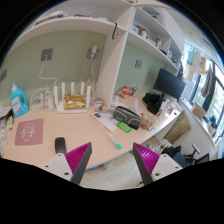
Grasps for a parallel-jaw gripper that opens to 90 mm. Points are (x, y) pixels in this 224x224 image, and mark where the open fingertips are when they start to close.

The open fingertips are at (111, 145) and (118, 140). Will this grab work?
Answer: Yes

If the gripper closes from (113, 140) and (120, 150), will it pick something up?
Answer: No

